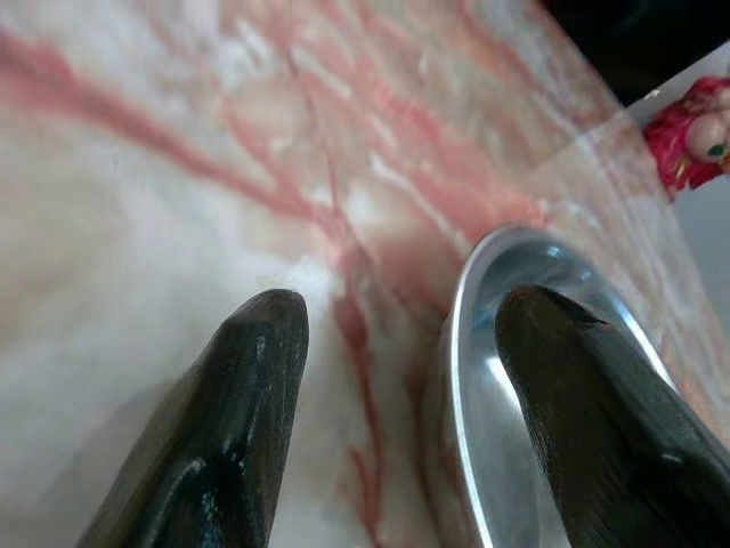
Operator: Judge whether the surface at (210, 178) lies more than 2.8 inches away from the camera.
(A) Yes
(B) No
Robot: (A)
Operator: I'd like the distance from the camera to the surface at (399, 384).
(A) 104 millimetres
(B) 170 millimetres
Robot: (B)
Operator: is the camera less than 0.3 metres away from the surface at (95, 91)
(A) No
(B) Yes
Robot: (B)
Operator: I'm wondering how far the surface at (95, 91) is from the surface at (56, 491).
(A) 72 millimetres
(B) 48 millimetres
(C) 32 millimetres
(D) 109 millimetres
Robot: (D)
